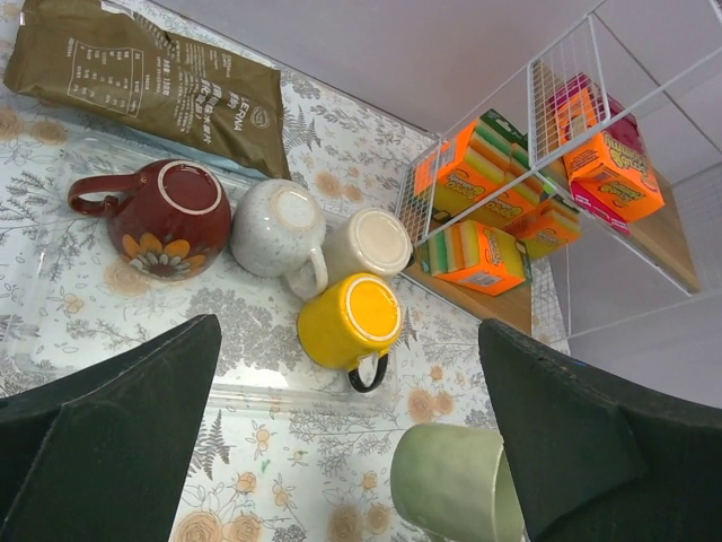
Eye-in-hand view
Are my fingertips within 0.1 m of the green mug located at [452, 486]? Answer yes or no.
No
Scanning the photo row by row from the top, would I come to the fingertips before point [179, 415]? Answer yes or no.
Yes
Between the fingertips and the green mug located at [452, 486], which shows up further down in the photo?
The green mug located at [452, 486]
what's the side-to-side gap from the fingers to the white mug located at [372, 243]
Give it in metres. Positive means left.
-0.022
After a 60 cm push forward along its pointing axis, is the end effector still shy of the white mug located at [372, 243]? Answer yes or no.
No
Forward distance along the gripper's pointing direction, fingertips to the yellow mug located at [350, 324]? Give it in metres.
0.157
